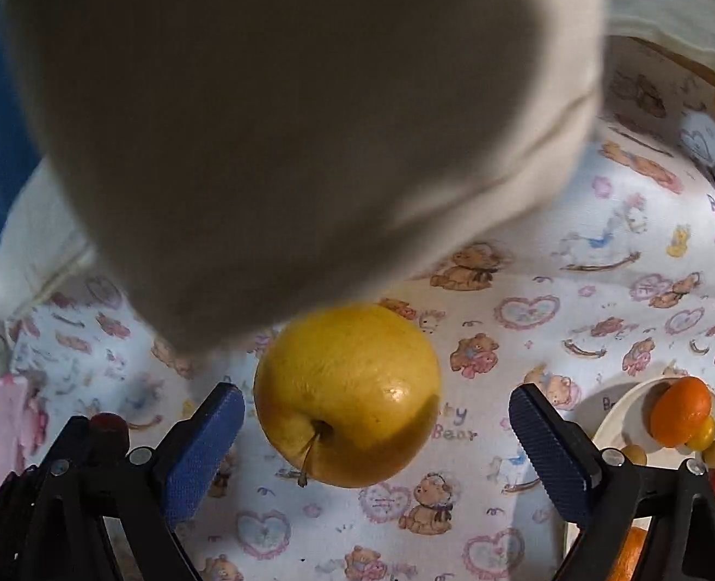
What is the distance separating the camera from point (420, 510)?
154mm

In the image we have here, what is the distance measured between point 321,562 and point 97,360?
0.250m

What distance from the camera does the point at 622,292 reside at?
0.443ft

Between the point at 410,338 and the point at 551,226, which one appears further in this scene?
the point at 410,338

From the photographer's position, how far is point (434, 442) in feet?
0.591

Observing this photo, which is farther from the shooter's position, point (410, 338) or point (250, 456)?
point (250, 456)

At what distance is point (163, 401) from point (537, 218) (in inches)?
10.09

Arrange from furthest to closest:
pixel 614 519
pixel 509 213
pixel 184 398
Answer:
pixel 184 398 → pixel 509 213 → pixel 614 519

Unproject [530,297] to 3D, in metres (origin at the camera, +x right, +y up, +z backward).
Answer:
(0.085, -0.003, -0.150)

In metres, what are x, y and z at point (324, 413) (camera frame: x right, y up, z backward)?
(-0.013, -0.049, -0.126)

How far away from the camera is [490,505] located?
150mm

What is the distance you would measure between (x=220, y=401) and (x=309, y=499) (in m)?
0.108

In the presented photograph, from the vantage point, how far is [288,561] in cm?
13.8

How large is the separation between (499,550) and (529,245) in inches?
6.45

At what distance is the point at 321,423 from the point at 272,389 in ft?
0.083

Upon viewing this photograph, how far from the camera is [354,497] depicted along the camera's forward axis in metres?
0.163

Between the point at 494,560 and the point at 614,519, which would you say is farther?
the point at 494,560

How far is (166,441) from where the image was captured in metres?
0.074

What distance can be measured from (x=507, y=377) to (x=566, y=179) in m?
0.133

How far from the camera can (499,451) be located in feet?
0.559

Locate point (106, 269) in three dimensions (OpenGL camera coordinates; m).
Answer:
(-0.155, 0.013, -0.163)

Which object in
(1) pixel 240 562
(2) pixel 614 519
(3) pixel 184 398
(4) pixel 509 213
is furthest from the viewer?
(3) pixel 184 398

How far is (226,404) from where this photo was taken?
0.099 metres
